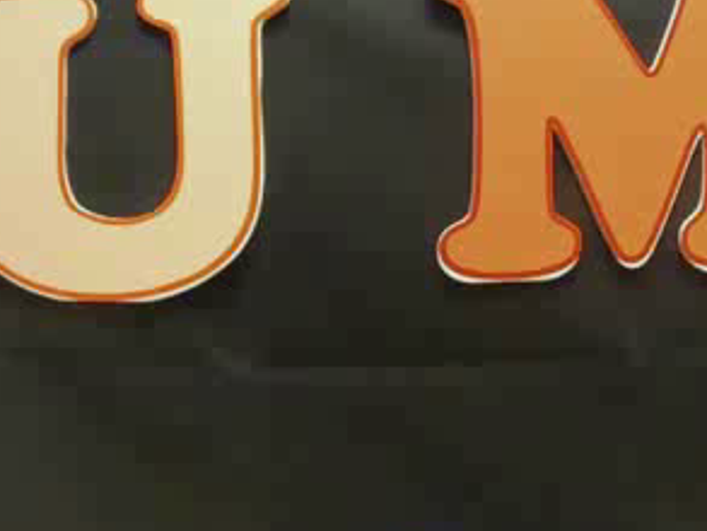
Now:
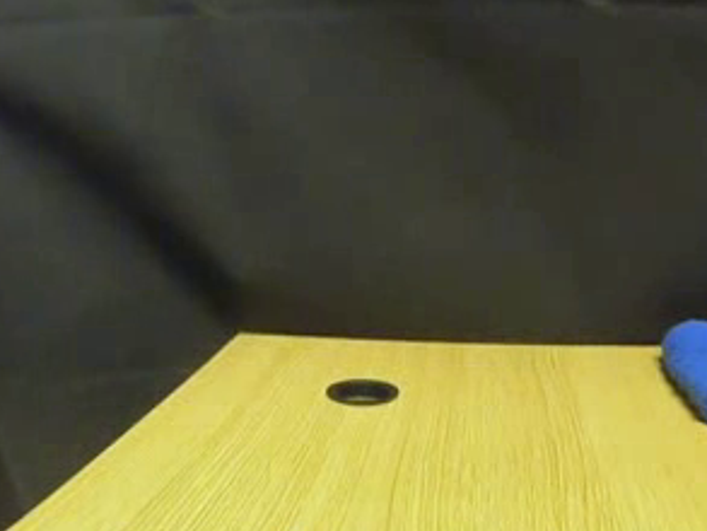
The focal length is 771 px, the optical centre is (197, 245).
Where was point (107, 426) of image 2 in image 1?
out of view
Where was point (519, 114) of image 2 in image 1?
[157, 462]
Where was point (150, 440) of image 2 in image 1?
out of view
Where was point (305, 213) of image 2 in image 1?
out of view
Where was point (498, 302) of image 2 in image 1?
out of view
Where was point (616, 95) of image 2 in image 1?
[254, 445]
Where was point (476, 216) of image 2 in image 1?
out of view
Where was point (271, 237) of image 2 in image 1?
out of view
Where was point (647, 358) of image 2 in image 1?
out of view
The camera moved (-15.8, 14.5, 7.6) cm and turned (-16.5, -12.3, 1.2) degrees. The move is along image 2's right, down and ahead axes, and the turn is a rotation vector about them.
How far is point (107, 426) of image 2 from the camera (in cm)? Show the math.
Same point in image 1: out of view, so can't triangulate
Estimated depth ≈ 75.3 cm
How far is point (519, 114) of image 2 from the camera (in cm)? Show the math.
Same point in image 1: (157, 462)
Lens distortion: too large to triangulate
Estimated depth ≈ 59.5 cm
